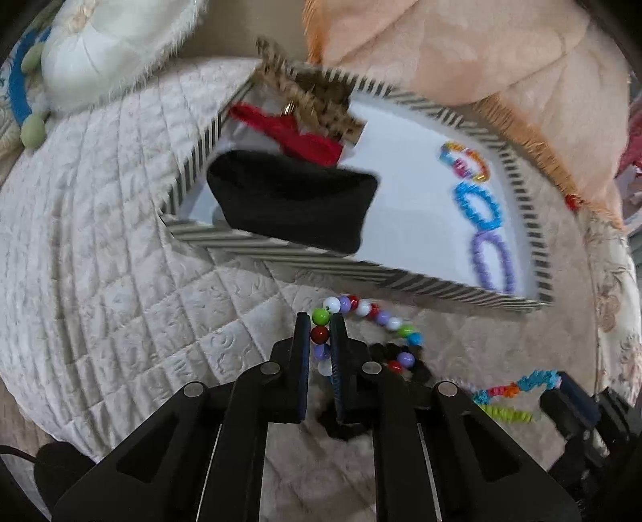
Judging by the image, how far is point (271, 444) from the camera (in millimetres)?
115

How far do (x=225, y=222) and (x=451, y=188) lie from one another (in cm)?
21.6

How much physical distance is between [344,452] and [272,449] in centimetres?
4.4

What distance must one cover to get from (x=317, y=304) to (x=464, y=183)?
0.203m

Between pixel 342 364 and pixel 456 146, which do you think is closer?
pixel 342 364

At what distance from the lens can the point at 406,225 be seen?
0.628 feet

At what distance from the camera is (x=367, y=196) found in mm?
135

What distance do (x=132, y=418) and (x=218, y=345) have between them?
0.084m

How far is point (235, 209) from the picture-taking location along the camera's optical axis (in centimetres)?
13.6

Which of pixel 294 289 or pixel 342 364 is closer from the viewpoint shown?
pixel 342 364

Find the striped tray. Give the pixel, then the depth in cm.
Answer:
[305,257], 14.1 cm

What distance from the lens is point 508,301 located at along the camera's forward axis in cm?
15.3

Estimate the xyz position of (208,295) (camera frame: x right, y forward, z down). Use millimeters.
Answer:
(-70, 146, 20)

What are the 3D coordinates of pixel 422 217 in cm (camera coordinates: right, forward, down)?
(9.0, 19.8, -3.9)

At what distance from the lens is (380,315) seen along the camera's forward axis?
15.7 centimetres

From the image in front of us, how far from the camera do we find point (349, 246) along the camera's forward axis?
162mm

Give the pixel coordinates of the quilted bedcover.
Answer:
[100,281]

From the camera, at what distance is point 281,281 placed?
15.9 centimetres

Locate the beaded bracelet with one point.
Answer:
(383,318)

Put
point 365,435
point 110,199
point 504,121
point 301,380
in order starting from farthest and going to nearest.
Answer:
point 504,121, point 110,199, point 365,435, point 301,380
